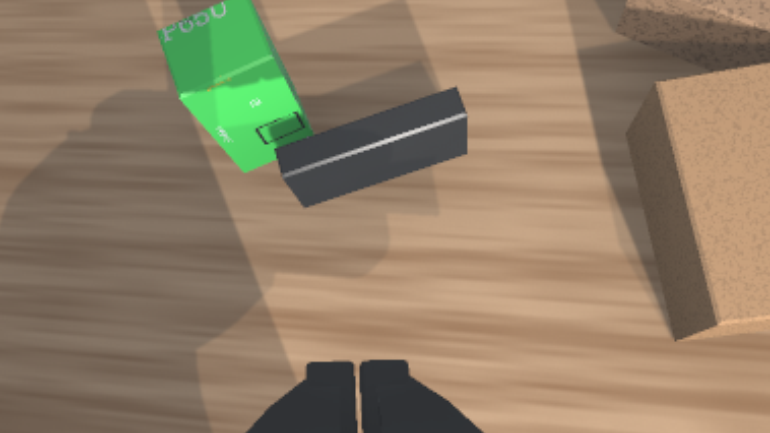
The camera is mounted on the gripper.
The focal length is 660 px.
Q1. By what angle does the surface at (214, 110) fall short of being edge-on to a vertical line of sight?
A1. 0°

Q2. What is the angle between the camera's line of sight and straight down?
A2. 19°

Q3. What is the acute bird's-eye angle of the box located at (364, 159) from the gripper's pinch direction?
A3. 15°

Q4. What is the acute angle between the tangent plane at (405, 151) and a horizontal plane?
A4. 90°

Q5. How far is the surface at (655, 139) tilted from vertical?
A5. 0°

